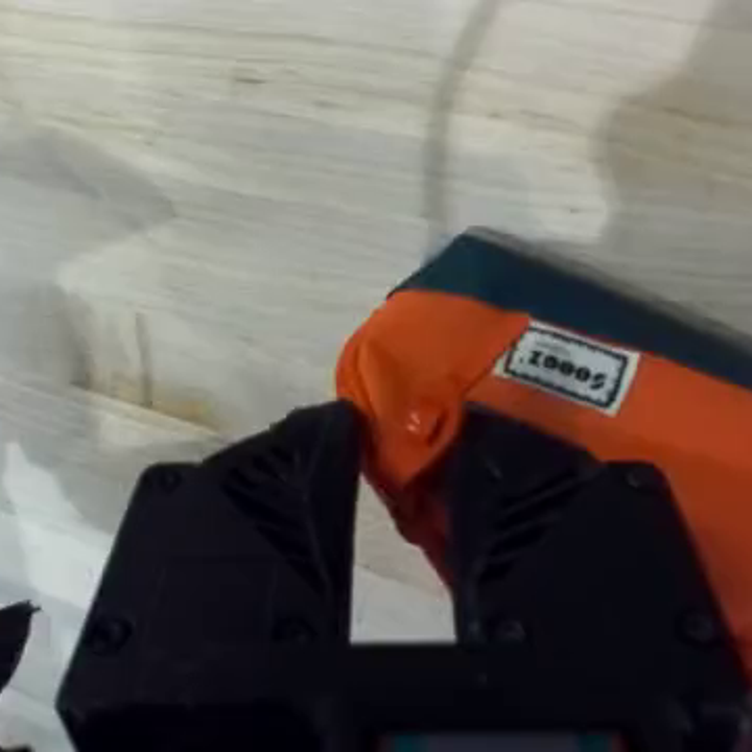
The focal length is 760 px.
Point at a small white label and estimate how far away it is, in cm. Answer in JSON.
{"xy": [556, 362], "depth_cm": 22.1}
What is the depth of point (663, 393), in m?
0.21
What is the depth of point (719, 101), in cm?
21.8
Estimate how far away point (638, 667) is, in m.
0.10
